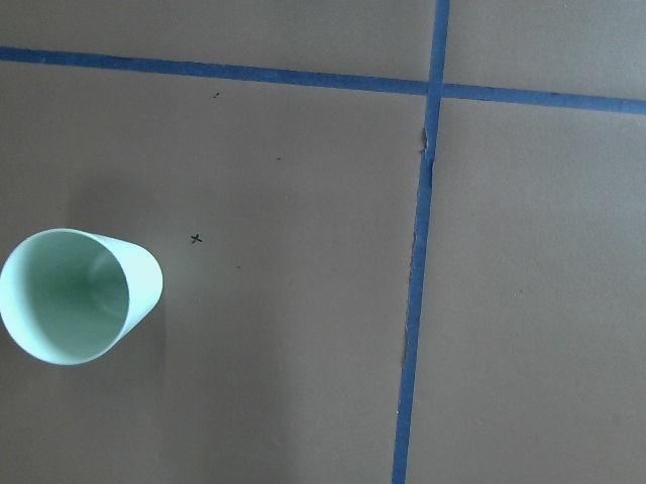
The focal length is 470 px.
**Question:** the camera and the spot at x=538, y=87 more than 60 cm apart?
**Answer:** no

**Question:** The spot at x=623, y=28 — depth? I need it in centimeters. A rough figure will do.
**Answer:** 34 cm

**Question:** Checking: how far is the spot at x=491, y=300 from my camera right now? I need it in centimeters. A rough figure will do.
**Answer:** 35 cm

**Question:** Where along the depth axis is the spot at x=431, y=357, counting from the camera? I need it in centimeters. A rough figure will do.
**Answer:** 35 cm

**Question:** camera to the spot at x=557, y=236 distance pls
I need it in centimeters. A rough figure will do.
**Answer:** 34 cm

